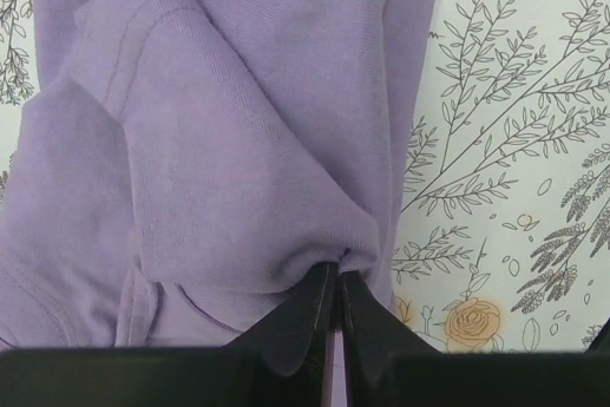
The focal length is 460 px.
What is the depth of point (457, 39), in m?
0.17
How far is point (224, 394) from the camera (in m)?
0.03
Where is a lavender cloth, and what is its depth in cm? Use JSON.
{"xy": [211, 150], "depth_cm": 14.6}
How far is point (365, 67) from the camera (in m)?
0.16
